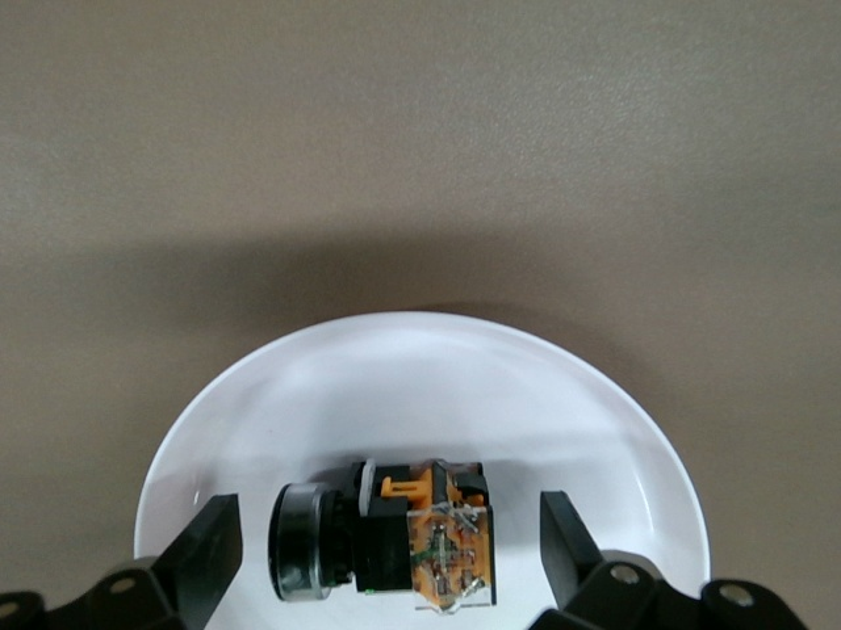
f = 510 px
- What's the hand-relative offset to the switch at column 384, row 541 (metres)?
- left 0.001 m, down 0.004 m, back 0.017 m
